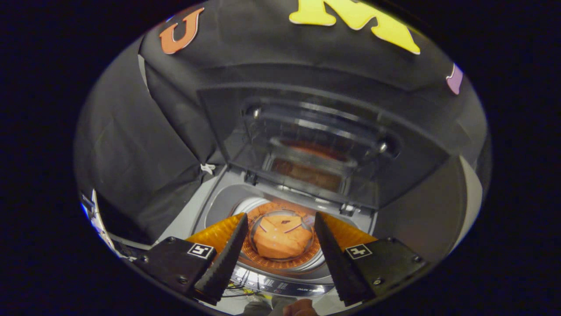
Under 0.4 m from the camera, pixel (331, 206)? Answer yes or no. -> Yes
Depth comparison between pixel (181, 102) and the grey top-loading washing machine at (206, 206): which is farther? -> pixel (181, 102)
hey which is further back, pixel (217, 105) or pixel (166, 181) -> pixel (166, 181)
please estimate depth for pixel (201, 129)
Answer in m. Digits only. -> 0.842
